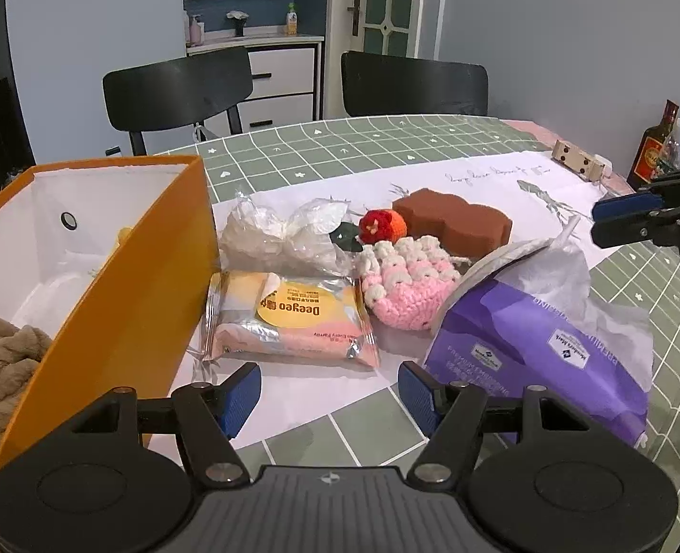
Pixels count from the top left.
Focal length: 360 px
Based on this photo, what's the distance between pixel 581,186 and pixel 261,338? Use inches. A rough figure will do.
Roughly 25in.
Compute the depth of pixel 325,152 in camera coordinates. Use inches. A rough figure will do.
Roughly 21in.
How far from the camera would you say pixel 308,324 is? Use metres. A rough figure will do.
Roughly 0.24m.
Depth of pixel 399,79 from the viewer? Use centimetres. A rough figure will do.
Roughly 72cm.
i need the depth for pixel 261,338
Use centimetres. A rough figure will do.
Roughly 23cm.
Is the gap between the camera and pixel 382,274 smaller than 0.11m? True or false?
False.
